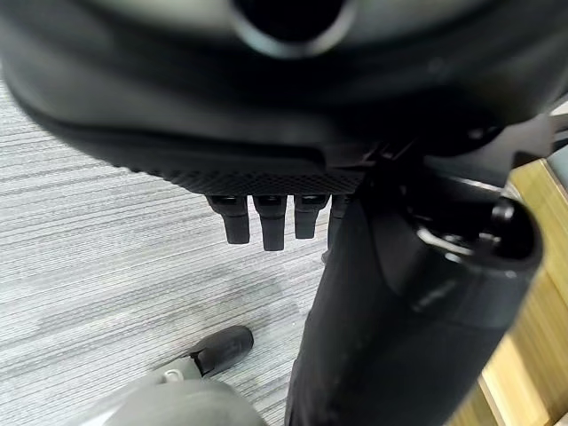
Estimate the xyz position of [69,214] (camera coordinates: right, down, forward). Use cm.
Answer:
(-42.6, -1.9, 50.1)

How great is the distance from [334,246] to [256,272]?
0.51 meters

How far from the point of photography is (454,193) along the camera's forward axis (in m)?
0.06

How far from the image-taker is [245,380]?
0.52 metres

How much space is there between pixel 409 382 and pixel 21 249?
65.8 cm

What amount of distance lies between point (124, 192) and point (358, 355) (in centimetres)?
59.5

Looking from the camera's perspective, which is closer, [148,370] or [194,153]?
[194,153]

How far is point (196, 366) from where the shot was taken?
0.49m

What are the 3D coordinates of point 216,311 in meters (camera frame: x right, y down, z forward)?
(-0.159, 0.172, 0.528)

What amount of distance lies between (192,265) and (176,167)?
0.51m

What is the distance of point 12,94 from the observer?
5.2 cm

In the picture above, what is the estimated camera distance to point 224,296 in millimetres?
538

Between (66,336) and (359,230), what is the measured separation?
60.6 cm

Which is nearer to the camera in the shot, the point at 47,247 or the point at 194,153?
the point at 194,153

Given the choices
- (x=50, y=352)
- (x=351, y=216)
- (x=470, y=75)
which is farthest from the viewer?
(x=50, y=352)

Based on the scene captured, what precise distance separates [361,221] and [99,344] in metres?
0.58

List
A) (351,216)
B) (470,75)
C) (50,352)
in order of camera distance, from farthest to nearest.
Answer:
(50,352)
(351,216)
(470,75)

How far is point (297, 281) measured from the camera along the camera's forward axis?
0.58m

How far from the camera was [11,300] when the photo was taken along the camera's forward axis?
454 millimetres

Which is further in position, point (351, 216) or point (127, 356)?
point (127, 356)

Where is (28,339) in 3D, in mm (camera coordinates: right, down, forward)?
(-456, 195, 449)

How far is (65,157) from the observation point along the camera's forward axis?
52.0 centimetres

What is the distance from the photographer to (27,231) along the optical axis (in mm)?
479
